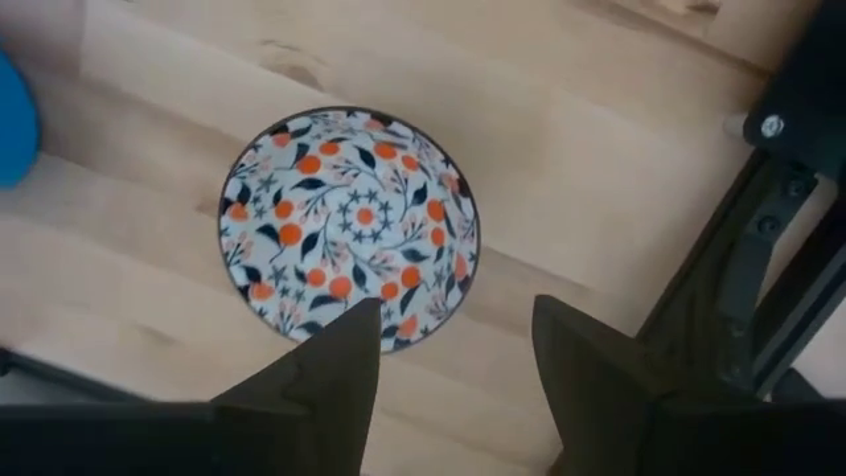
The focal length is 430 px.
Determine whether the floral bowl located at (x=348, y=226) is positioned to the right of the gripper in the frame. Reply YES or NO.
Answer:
NO
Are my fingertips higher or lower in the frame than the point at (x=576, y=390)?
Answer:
higher
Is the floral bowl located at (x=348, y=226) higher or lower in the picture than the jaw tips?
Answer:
higher
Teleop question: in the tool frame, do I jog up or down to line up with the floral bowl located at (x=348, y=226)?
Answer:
down
